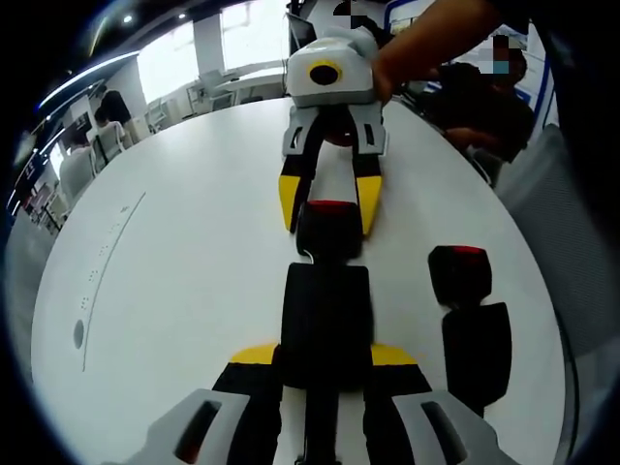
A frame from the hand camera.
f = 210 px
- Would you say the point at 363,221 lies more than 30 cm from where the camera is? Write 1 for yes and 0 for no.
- 0
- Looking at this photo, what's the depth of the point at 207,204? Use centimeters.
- 20.7 cm
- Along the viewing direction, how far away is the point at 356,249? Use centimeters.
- 15.8 cm
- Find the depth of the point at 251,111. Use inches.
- 16.6 in
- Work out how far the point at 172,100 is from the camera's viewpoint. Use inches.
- 96.7 in
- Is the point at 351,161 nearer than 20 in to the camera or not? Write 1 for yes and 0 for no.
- 1
